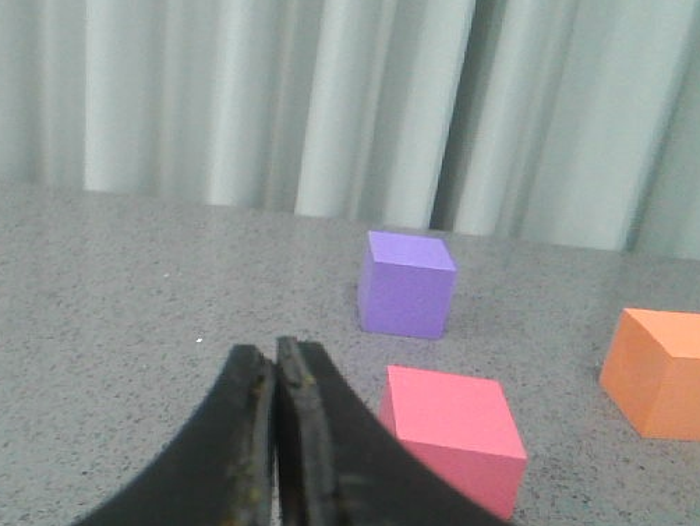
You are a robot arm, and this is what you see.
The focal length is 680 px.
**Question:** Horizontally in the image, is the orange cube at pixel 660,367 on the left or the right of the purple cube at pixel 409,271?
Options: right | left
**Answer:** right

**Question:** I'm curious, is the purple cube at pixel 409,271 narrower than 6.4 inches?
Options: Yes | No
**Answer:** Yes

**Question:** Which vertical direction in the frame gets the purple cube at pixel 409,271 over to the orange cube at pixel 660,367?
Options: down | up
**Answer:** down

